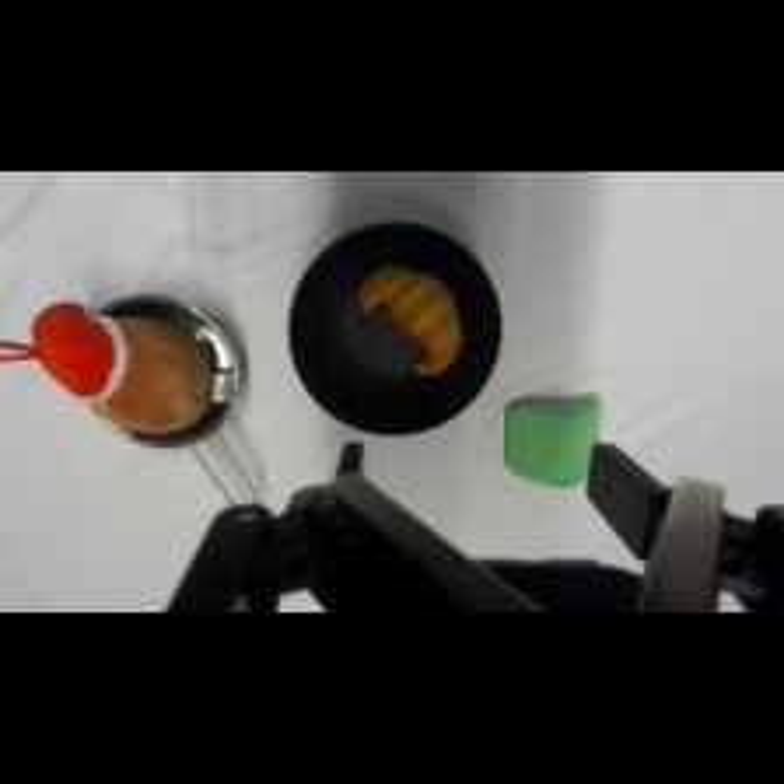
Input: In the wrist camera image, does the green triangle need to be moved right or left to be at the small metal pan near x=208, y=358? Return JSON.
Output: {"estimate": "left"}
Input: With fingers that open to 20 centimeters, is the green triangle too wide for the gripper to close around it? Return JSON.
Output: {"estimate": false}
